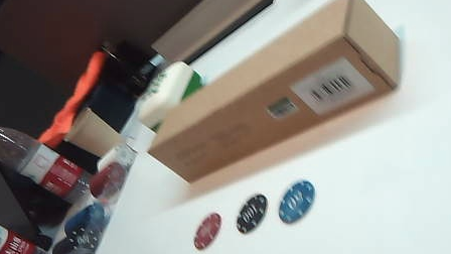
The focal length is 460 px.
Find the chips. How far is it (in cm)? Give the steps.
Position in the image: (253, 213)
Edges: (242, 233), (261, 194)
Span in the image = √((261 - 242)² + (233 - 194)²) = 43 px
Physical span ≈ 3.8 cm
Distance from the camera = focal length × physical span / span in the image = 460 × 3.8 / 43 = 40.7 cm
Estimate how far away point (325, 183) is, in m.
0.360
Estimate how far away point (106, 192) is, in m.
0.719
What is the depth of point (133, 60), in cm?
104.1
